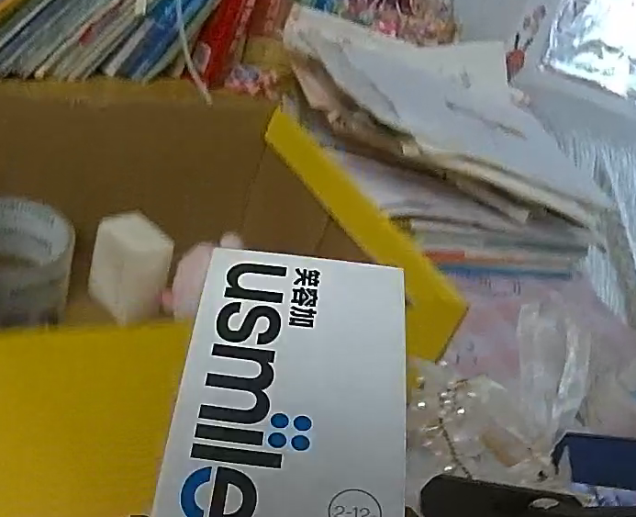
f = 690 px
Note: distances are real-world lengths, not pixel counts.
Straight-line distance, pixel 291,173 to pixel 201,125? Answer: That's roughly 2.6 in.
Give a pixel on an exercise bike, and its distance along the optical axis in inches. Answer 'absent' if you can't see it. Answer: absent
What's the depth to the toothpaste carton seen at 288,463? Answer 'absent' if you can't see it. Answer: The toothpaste carton seen at 288,463 sits about 5.2 in away.
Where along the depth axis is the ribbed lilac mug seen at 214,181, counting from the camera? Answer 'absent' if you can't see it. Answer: absent
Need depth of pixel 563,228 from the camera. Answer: Around 24.5 in.
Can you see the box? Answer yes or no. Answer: Yes
